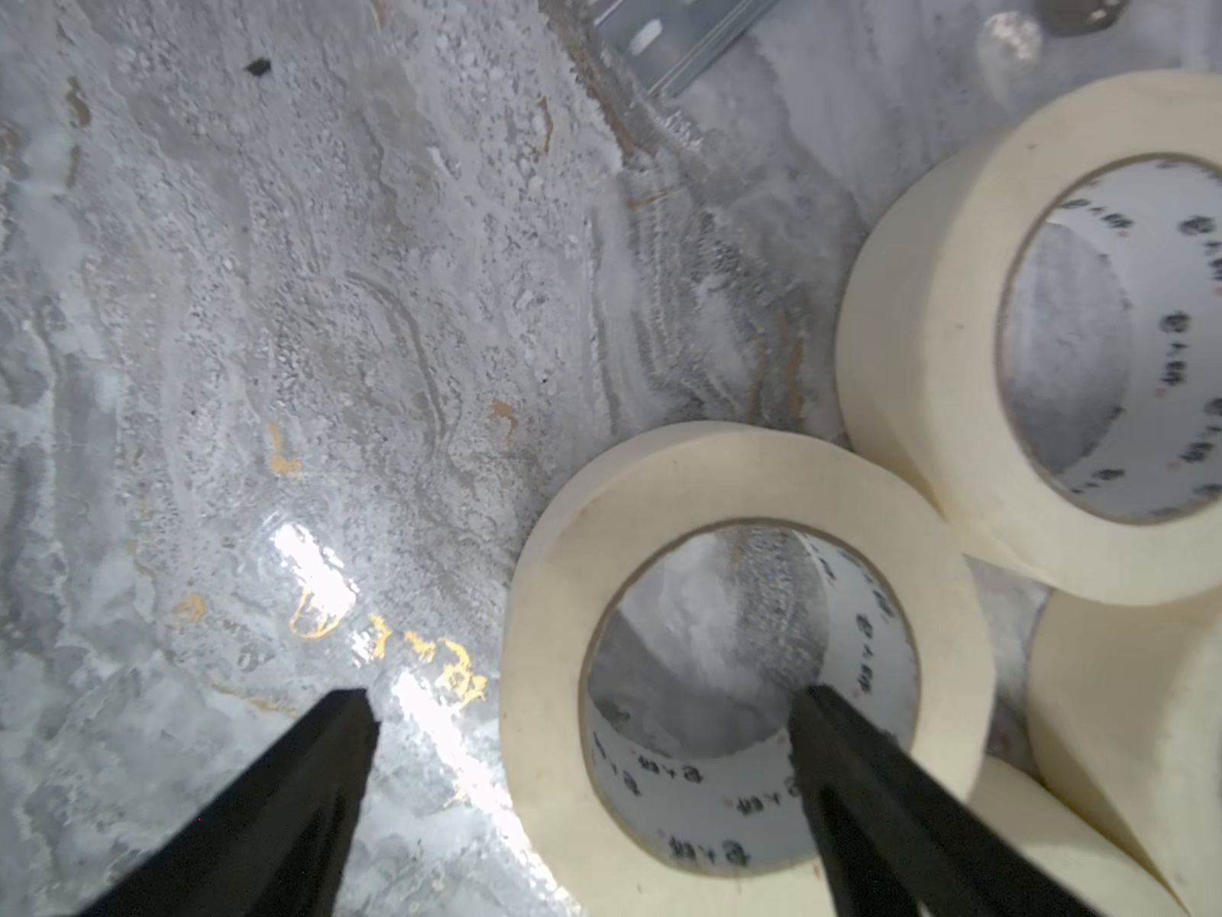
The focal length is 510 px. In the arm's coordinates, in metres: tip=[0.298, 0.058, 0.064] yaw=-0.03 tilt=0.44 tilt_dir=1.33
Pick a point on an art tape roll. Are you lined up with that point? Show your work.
Art tape roll: pixel (1165, 160)
Spot straight below the gripper: (573, 669)
Error right in the picture ≈ 0.140 m
Error up in the picture ≈ 0.108 m
Picture right, in the arm's axes = (cos(yaw), sin(yaw)) = (cos(-0.03), sin(-0.03)) = (1.000, -0.030)
Picture up, in the arm's axes = (-sin(yaw), cos(yaw)) = (0.030, 1.000)
Move = error right × picture right + error up × picture up = 0.140 × (1.000, -0.030) + 0.108 × (0.030, 1.000) = (0.143, 0.104) m
Target = tip + move = (0.298, 0.058) + (0.143, 0.104) = (0.441, 0.162) m
Distance to move = √(0.143² + 0.104²) = 0.177 m
Lined up (within 0.02 m)? 0.177 ≥ 0.02, so no
